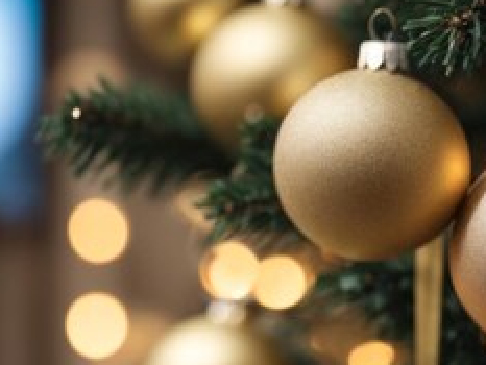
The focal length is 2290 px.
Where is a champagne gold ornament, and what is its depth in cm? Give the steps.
Position in the image: (372, 159)
Edge pixels: (351, 257), (397, 40)
Apparent size = sqrt((397 - 351)**2 + (257 - 40)**2) = 222 px
Actual size ~ 5.6 cm
Depth = focal length * actual size / apparent size = 2290 * 5.6 / 222 = 57.8 cm
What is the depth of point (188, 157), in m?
0.759
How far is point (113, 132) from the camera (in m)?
0.726
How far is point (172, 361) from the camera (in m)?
0.760
